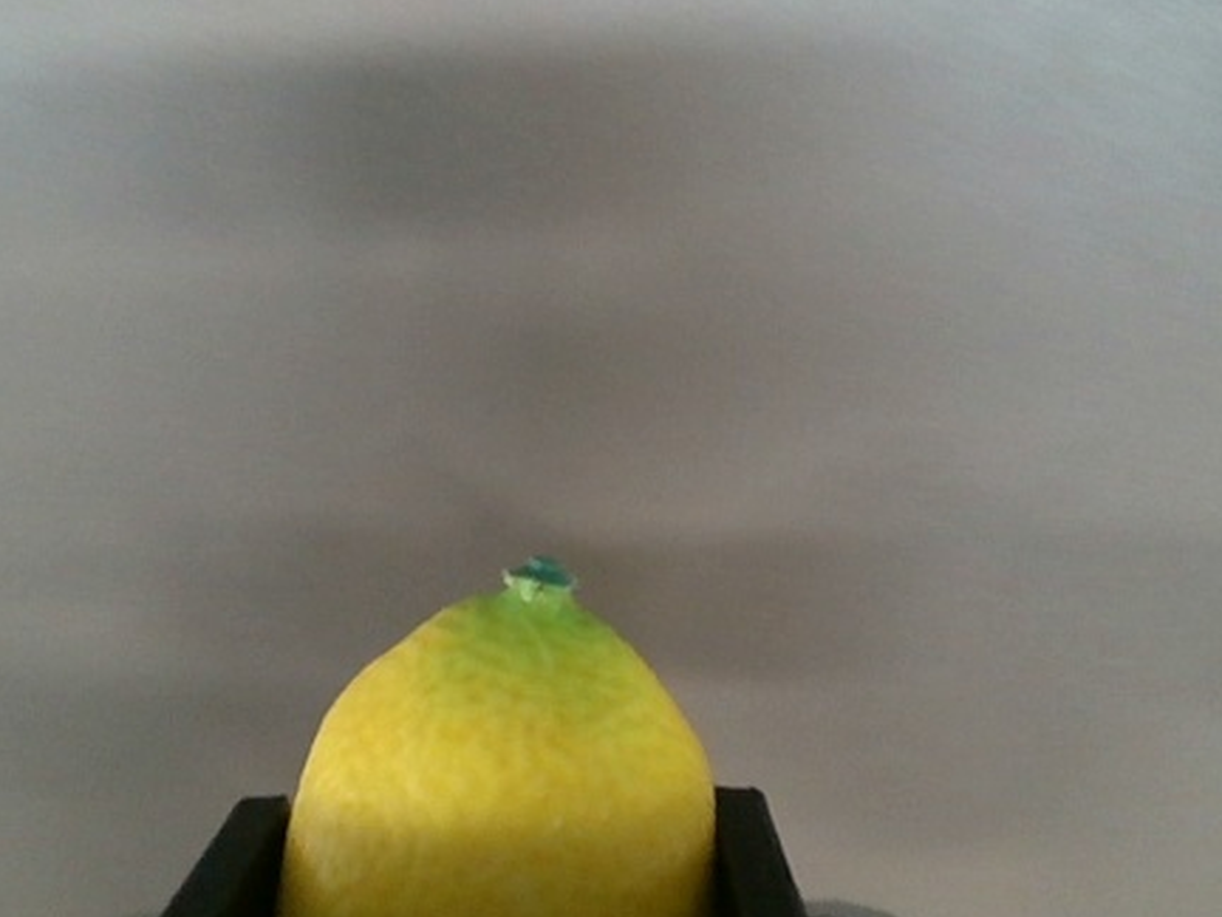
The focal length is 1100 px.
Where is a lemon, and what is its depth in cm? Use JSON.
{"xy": [493, 909], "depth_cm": 11.7}
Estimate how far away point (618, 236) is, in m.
0.197
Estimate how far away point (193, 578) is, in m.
0.240
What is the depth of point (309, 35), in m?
0.195
